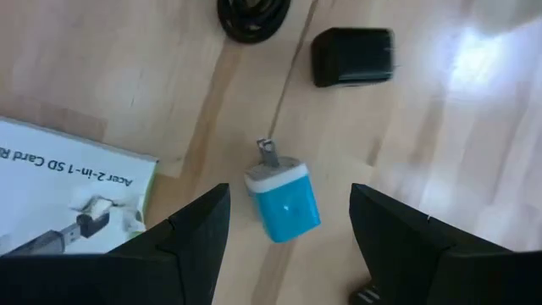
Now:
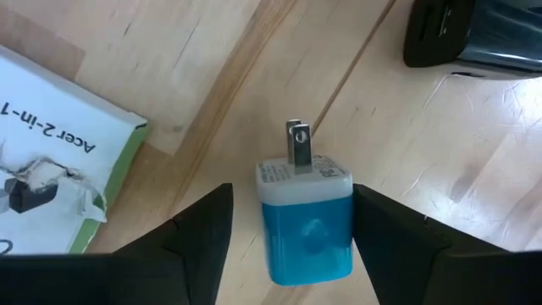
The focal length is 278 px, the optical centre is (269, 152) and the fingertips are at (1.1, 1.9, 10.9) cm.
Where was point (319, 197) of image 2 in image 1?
[288, 180]
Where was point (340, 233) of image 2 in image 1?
[307, 199]
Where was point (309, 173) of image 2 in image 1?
[278, 168]
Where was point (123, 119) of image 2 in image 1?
[147, 159]
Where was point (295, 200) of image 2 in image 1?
[273, 186]
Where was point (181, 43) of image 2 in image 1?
[169, 105]
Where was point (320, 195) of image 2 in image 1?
[288, 179]
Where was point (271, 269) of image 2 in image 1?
[269, 234]
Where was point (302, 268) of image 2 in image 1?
[289, 227]
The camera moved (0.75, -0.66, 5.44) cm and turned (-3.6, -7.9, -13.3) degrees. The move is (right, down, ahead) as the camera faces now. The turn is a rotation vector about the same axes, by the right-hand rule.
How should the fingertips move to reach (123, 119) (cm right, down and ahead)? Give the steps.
In image 1: (147, 159)
Lens distortion: small
Without the rotation = (147, 159) rotated by (3.6, 7.9, 13.3) degrees = (193, 119)
Shift in x = 193 - 123 = 70 px
Pixels from centre = 193 - 269 = -76 px
Depth = (focal length · move right - pixels from centre · move ahead) / shift = (278 · 0.75 - (-76) · 5.44) / 70 = (208.5 - (-413.44)) / 70 = 621.94 / 70 = 8.9 cm
Right of the camera = (x - centre x) · depth / focal length = (123 - 269) · 8.9 / 278 = -4.7 cm
Down from the camera = (y - centre y) · depth / focal length = (119 - 152) · 8.9 / 278 = -1.1 cm
Offset = (right, down, depth) - fingertips = (-4.7, -1.1, 8.9) - (1.1, 1.9, 10.9) = (-5.8, -3.0, -2.0) cm
Is that point where the fingertips would close? no
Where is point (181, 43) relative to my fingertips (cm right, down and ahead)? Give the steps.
In image 1: (169, 105)
Lens distortion: small
Without the rotation = (169, 105) rotated by (3.6, 7.9, 13.3) degrees = (224, 72)
Shift in x = 224 - 181 = 43 px
Pixels from centre = 224 - 269 = -45 px
Depth = (focal length · move right - pixels from centre · move ahead) / shift = (278 · 0.75 - (-45) · 5.44) / 43 = (208.5 - (-244.8)) / 43 = 453.3 / 43 = 10.5 cm
Right of the camera = (x - centre x) · depth / focal length = (181 - 269) · 10.5 / 278 = -3.3 cm
Down from the camera = (y - centre y) · depth / focal length = (43 - 152) · 10.5 / 278 = -4.1 cm
Offset = (right, down, depth) - fingertips = (-3.3, -4.1, 10.5) - (1.1, 1.9, 10.9) = (-4.4, -6.0, -0.4) cm
Is that point where the fingertips would close? no
